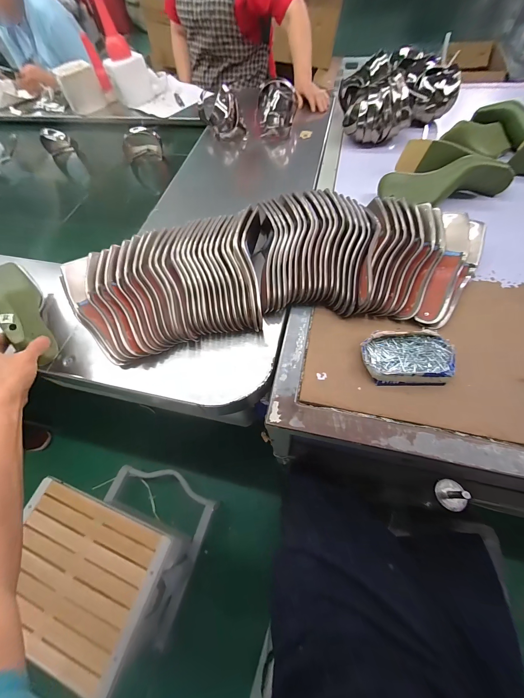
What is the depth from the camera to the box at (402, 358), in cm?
40.8
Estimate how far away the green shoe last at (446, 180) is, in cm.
55.7
